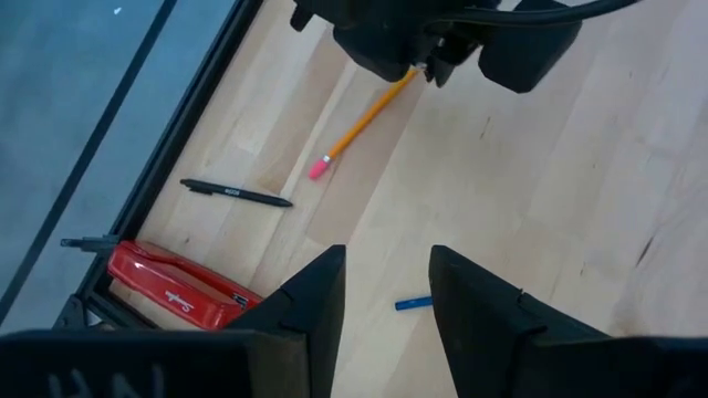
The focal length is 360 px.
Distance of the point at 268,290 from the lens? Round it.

Roughly 38 cm

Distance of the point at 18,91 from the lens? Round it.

Roughly 187 cm

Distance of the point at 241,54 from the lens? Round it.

Roughly 45 cm

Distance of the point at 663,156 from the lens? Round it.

Roughly 31 cm

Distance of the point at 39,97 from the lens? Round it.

Roughly 182 cm

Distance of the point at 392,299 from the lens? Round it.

Roughly 35 cm

